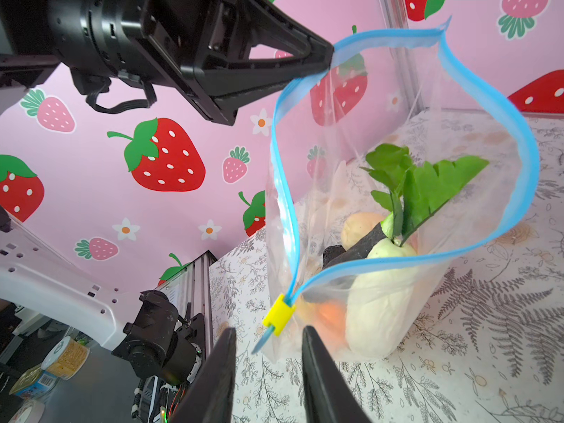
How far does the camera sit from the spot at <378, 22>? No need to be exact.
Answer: about 0.60 meters
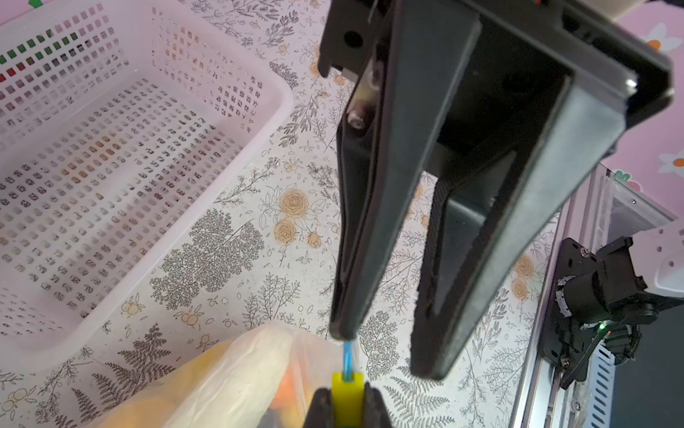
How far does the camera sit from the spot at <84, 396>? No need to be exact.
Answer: about 0.35 meters
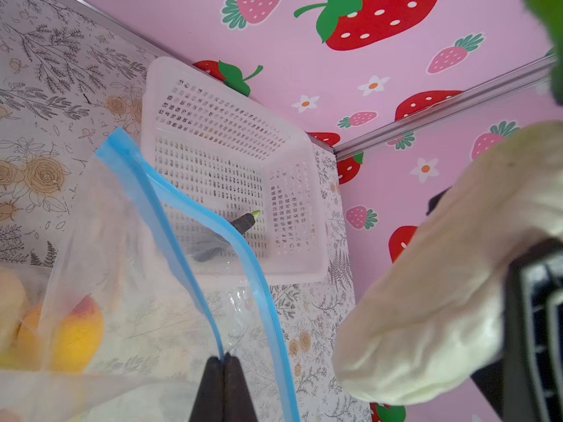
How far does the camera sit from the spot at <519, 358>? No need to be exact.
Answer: about 0.12 meters
